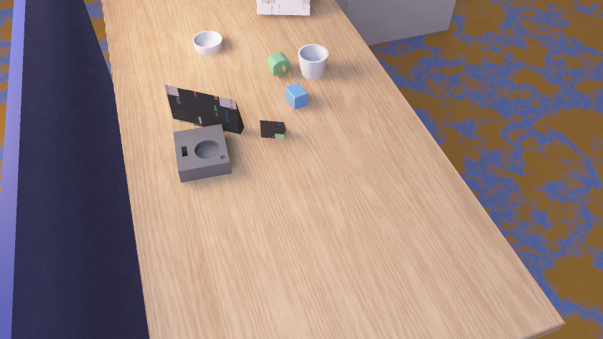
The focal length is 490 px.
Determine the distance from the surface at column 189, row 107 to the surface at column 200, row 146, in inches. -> Approx. 3 inches.
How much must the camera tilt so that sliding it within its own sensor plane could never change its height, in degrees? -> Approx. 40°.
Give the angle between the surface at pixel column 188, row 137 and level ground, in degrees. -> Approx. 0°.
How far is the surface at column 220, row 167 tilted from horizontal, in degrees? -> Approx. 89°.
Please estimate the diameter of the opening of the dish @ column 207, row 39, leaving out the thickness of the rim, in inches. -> Approx. 2 inches.
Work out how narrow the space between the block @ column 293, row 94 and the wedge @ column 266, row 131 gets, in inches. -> Approx. 2 inches.
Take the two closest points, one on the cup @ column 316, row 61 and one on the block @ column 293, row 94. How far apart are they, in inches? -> Approx. 2 inches.
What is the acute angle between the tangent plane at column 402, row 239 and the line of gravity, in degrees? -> Approx. 90°.
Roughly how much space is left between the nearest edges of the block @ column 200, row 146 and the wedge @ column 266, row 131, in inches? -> Approx. 3 inches.
